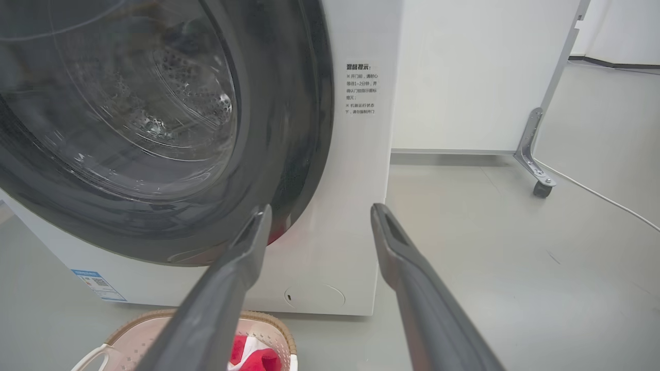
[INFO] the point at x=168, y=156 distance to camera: 353 mm
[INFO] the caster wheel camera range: 864 mm
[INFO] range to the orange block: not in frame
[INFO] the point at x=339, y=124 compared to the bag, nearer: no bag visible
